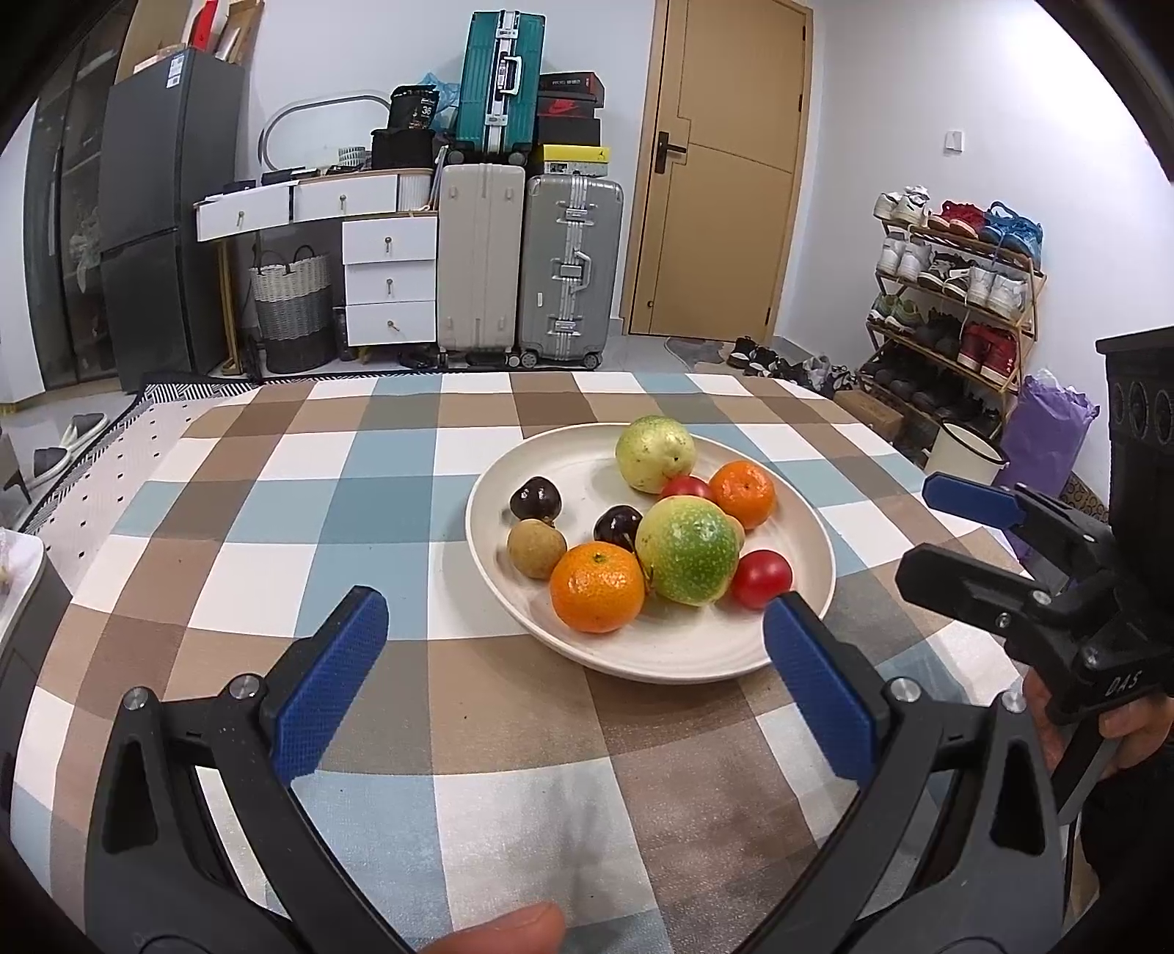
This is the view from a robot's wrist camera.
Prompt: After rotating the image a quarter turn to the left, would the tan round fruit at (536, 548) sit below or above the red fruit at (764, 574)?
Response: Below.

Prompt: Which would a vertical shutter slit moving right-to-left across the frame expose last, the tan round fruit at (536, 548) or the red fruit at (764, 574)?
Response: The tan round fruit.

